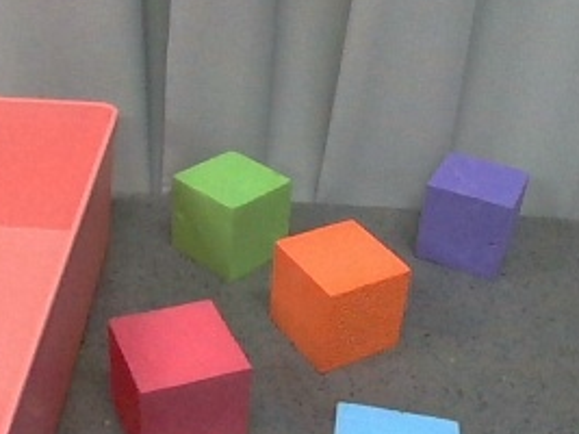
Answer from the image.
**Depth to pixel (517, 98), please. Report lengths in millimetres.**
approx. 676 millimetres

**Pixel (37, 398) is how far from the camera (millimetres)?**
approx. 392 millimetres

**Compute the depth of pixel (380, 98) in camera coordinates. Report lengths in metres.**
approx. 0.662 metres

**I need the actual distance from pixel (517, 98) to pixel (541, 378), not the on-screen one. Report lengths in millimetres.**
approx. 232 millimetres

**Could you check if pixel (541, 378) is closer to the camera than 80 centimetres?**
yes

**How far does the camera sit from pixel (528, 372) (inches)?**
approx. 21.7 inches

